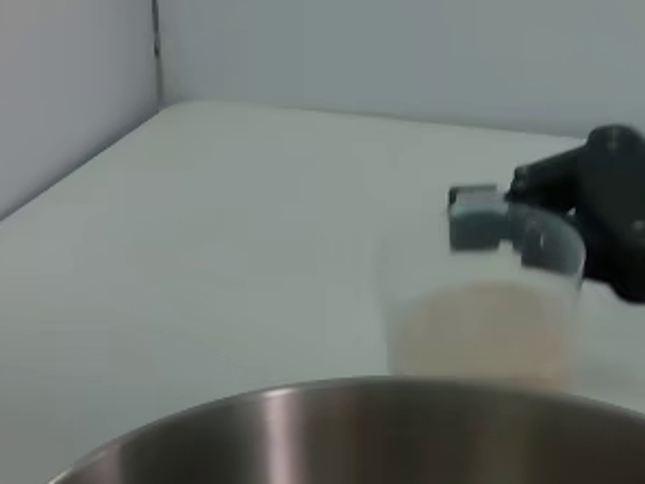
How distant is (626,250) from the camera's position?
48.2 cm

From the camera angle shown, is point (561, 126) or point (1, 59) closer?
point (1, 59)

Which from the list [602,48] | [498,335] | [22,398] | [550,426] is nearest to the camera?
[550,426]

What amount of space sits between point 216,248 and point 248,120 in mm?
194

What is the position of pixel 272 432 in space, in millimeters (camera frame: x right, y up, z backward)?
(-14, -56, -382)

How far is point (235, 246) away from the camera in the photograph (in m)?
0.68

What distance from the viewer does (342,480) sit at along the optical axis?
0.39 m

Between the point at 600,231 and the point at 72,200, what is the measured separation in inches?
13.67

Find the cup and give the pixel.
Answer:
(485, 307)

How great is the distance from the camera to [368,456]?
389mm

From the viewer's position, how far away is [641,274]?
0.48 metres

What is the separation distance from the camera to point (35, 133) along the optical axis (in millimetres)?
742

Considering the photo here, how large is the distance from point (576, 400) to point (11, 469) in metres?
0.23

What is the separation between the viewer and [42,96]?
2.435 ft

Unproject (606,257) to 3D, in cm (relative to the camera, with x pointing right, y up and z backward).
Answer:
(10.4, -0.6, -49.6)

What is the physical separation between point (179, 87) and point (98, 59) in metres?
0.10

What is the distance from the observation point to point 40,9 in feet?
2.39

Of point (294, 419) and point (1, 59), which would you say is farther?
point (1, 59)
